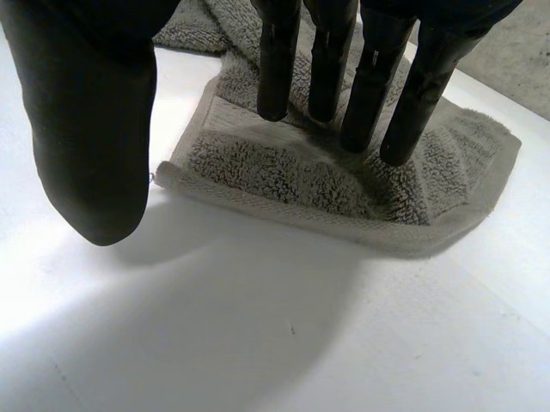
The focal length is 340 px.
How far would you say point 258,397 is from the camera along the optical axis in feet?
0.323

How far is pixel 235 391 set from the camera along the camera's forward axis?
98mm

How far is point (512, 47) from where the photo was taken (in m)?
0.547

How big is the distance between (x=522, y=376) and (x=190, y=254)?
0.450 ft

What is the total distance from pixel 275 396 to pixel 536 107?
2.171ft

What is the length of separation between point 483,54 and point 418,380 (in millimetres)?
638

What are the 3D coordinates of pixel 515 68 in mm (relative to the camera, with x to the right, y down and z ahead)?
(401, -223, 553)

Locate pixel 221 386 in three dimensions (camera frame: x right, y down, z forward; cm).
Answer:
(-1.5, 5.3, 9.8)

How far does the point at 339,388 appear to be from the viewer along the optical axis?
107 mm

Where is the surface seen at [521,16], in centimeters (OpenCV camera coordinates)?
(39.3, -29.4, 52.9)

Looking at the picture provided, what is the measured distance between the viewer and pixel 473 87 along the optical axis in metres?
0.558

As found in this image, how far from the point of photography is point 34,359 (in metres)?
0.090

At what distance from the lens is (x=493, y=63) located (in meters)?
0.570

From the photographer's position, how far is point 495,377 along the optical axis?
0.418 feet

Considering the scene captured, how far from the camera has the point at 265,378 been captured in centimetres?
10.2

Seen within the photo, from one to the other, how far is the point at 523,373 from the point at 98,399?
0.153m

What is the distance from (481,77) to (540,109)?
0.106 meters
